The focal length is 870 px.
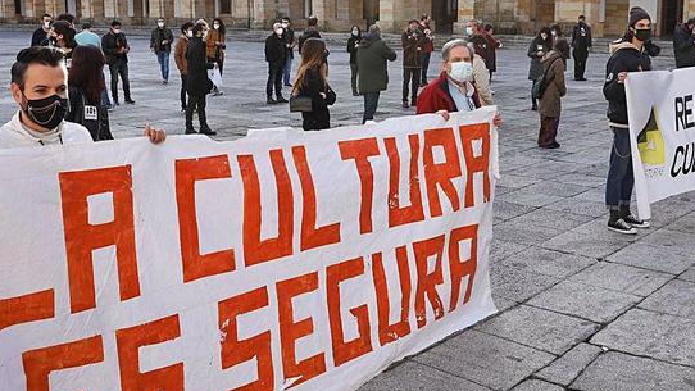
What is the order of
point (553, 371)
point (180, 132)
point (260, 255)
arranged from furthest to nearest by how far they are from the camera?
point (180, 132)
point (553, 371)
point (260, 255)

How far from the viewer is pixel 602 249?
6.63m

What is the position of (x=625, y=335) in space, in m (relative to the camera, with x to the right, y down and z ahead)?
(1.54, 0.78, 4.80)

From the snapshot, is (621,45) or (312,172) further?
(621,45)

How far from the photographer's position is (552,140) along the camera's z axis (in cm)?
1160

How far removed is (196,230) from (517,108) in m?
13.0

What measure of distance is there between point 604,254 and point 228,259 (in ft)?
12.7

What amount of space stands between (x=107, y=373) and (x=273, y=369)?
0.80m

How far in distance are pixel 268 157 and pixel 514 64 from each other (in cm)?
2201

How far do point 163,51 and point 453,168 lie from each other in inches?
646

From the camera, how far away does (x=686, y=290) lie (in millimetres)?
5600

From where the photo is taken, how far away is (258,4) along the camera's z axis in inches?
1559

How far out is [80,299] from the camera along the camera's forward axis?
2.97 meters

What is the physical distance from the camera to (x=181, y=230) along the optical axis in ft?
10.7

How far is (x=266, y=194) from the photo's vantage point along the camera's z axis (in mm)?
3598

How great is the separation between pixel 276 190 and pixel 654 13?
30572 mm

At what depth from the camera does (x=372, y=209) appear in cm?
416

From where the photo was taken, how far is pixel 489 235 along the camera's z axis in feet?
16.4

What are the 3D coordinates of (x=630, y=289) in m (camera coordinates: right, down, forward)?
(1.83, 0.61, 5.64)

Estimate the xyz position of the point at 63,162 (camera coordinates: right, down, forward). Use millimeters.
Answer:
(-964, -112, 2946)

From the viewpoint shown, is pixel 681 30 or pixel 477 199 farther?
pixel 681 30

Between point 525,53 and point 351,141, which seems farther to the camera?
point 525,53

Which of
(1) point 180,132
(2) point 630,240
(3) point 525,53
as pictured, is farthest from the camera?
(3) point 525,53
